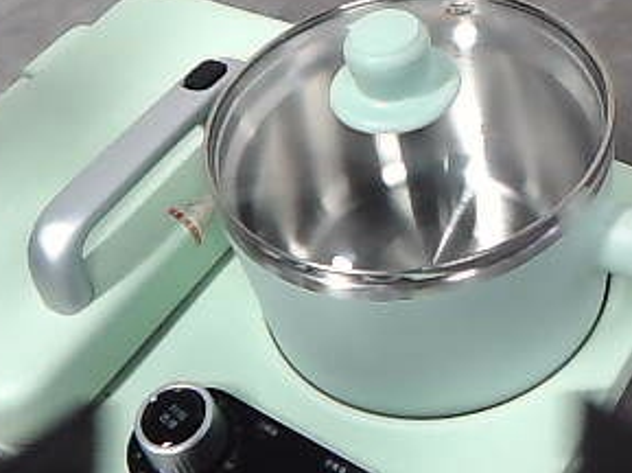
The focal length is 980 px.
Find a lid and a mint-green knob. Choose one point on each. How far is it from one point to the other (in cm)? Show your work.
Lid: at (407, 145), depth ≈ 35.7 cm
Mint-green knob: at (396, 84), depth ≈ 35.2 cm
Offset in the image plane ≈ 2.2 cm
Depth offset = 35.7 - 35.2 = 0.5 cm
Straight-line distance = √(offset in the image plane² + depth offset²) = √(2.2² + 0.5²) = 2.3 cm
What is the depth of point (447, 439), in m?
0.39
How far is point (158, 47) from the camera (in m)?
0.54
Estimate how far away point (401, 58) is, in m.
0.35
